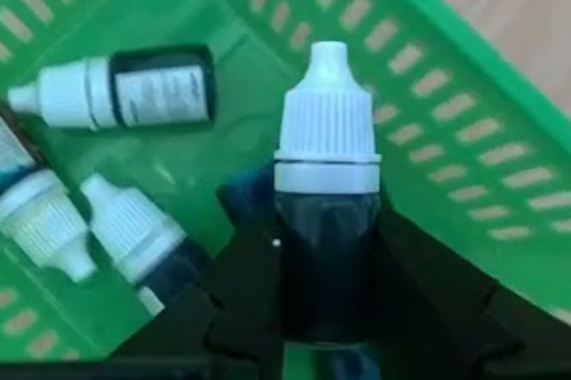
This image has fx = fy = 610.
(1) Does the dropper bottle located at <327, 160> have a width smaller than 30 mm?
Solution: yes
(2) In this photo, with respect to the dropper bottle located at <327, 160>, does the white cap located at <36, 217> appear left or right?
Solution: left
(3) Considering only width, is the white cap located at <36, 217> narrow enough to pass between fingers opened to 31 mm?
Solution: yes
